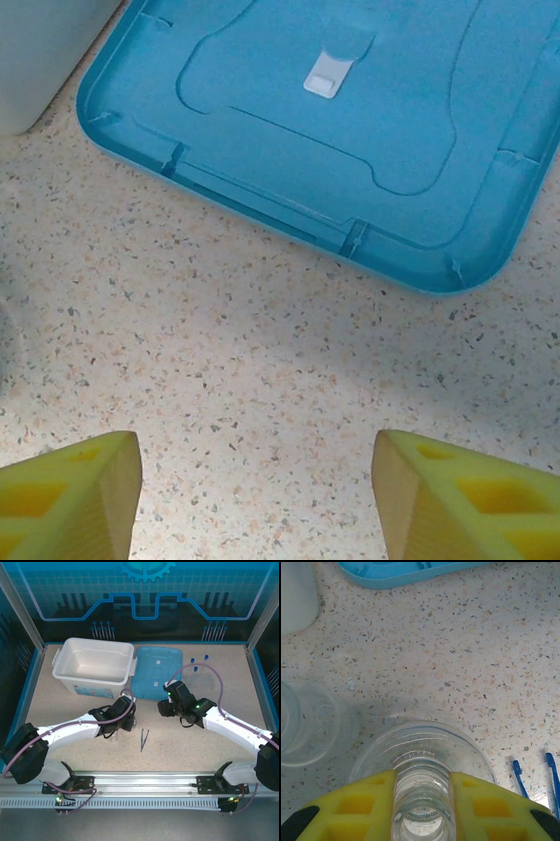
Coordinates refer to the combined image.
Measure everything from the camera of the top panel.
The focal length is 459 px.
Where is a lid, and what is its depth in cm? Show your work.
Location: (364, 140)
Opposite edges: (101, 147), (556, 147)
Apparent size = 556 - 101 = 455 px
True size ≈ 23.7 cm
Distance from the camera = focal length · true size / apparent size = 459 · 23.7 / 455 = 23.9 cm
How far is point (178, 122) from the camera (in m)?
0.256
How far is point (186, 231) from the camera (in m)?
0.247
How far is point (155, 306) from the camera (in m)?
0.238
